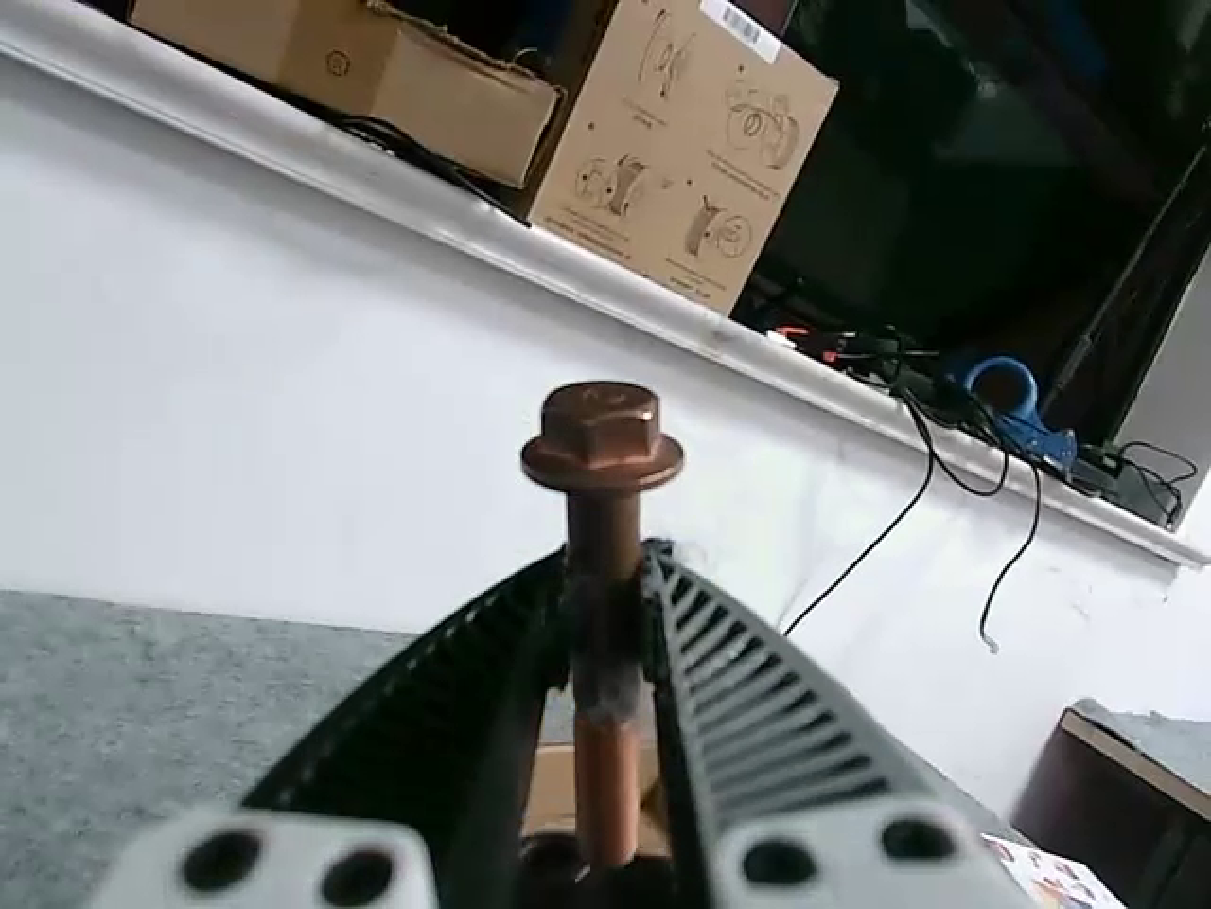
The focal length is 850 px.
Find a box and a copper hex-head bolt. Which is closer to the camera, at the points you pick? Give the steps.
Box: at (674, 160), depth ~ 54.3 cm
Copper hex-head bolt: at (602, 449), depth ~ 10.8 cm
Comparison: 10.8 < 54.3
Closer: copper hex-head bolt
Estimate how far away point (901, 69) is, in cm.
78.2
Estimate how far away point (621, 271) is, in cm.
50.6
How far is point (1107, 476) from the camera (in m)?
0.88
